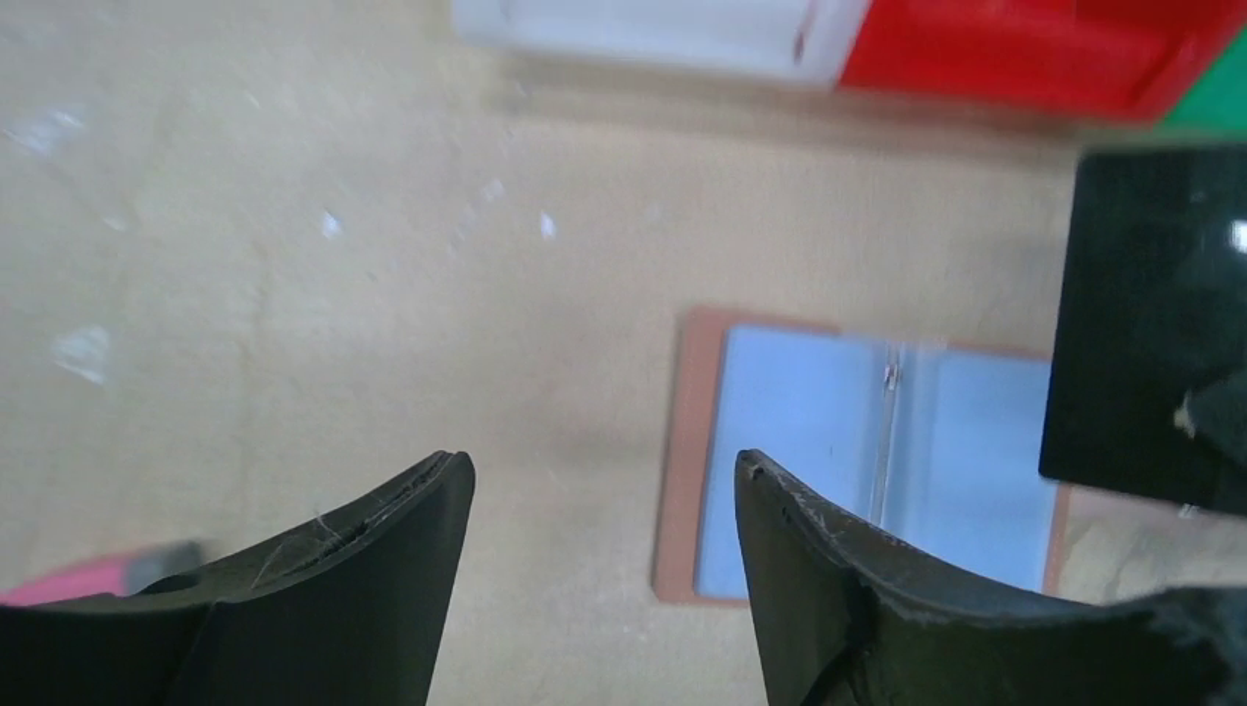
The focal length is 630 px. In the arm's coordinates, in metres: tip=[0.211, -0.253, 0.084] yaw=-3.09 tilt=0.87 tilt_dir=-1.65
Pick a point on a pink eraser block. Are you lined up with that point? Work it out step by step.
Pink eraser block: pixel (105, 571)
Spot straight below the gripper: (577, 437)
Gap right in the picture ≈ -0.138 m
Gap up in the picture ≈ -0.036 m
Picture right, in the arm's axes = (cos(yaw), sin(yaw)) = (cos(-3.09), sin(-3.09)) = (-0.999, -0.052)
Picture up, in the arm's axes = (-sin(yaw), cos(yaw)) = (0.052, -0.999)
Move = gap right · picture right + gap up · picture up = -0.138 · (-0.999, -0.052) + (-0.036) · (0.052, -0.999) = (0.136, 0.043) m
Target = tip + move = (0.211, -0.253) + (0.136, 0.043) = (0.347, -0.210) m
Distance to move = √(0.136² + 0.043²) = 0.143 m
Lined up (within 0.02 m)? 0.143 ≥ 0.02, so no
